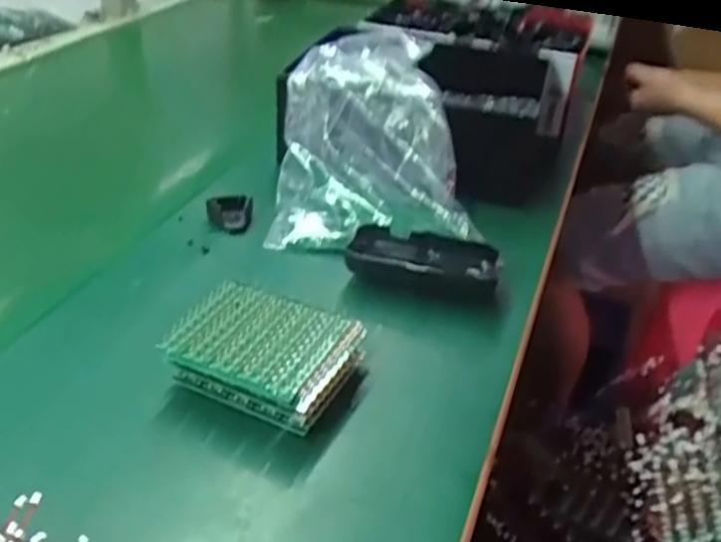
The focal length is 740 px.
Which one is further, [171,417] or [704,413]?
[704,413]

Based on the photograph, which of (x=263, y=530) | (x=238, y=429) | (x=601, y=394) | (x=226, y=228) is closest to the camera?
(x=263, y=530)

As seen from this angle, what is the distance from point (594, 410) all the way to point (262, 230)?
55.6 centimetres

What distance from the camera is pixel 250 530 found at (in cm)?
35.8

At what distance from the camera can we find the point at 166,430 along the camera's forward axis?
449 millimetres

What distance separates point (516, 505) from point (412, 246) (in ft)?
1.42

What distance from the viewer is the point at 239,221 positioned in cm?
60.8

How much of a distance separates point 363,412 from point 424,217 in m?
0.21

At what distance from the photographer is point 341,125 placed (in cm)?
63.9

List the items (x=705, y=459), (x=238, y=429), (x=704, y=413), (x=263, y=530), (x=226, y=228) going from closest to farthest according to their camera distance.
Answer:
(x=263, y=530) → (x=238, y=429) → (x=226, y=228) → (x=705, y=459) → (x=704, y=413)

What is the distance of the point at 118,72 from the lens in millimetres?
1257

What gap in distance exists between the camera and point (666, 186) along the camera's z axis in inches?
42.92

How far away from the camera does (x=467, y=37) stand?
1002 mm

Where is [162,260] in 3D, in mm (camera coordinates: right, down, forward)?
(-146, -8, 544)

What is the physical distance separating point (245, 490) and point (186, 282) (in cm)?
18.5

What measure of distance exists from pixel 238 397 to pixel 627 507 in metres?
0.52

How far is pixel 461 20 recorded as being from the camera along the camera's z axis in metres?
1.03

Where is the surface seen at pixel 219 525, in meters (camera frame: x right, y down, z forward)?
(-0.069, 0.125, 0.361)

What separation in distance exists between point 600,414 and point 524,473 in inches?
6.00

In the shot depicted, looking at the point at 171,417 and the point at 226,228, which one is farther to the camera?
the point at 226,228

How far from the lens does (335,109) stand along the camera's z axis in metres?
0.64

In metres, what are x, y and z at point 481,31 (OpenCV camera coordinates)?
(0.158, -0.313, 0.964)

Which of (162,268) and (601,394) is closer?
(162,268)
